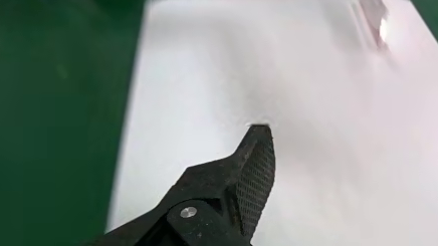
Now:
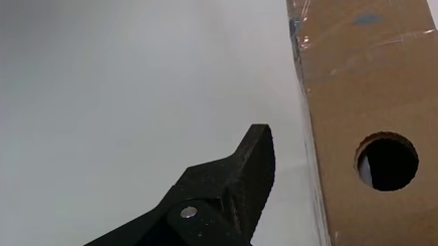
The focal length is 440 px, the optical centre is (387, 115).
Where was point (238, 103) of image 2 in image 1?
out of view
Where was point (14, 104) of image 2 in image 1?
out of view
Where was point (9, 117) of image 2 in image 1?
out of view
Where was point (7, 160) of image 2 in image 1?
out of view
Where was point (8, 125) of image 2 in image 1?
out of view
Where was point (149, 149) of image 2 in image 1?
out of view
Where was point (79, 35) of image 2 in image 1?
out of view
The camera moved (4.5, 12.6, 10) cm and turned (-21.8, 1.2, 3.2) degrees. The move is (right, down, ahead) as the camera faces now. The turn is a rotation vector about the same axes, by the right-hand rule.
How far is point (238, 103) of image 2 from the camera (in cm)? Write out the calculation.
In image 1: out of view, so can't triangulate
Estimated depth ≈ 37.3 cm
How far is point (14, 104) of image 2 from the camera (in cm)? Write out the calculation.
In image 1: out of view, so can't triangulate
Estimated depth ≈ 35.7 cm
